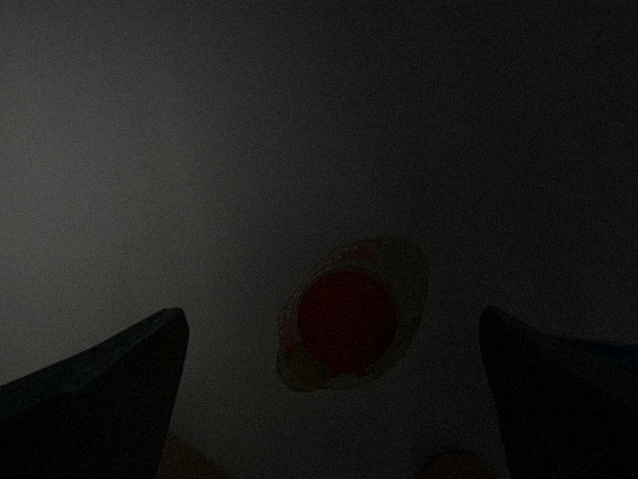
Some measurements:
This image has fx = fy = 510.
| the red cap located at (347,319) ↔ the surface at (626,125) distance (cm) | 30.1 |
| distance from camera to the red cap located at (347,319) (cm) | 13.7 |
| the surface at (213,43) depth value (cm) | 37.3 |
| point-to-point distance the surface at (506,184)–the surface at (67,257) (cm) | 30.9 |
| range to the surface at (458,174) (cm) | 34.5 |
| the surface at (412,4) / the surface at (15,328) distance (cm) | 36.3 |
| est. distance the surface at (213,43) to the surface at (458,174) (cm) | 19.9 |
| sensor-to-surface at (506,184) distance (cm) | 34.1 |
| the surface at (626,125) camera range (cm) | 34.0 |
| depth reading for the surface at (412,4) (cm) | 36.4 |
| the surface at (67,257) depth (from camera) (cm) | 36.1 |
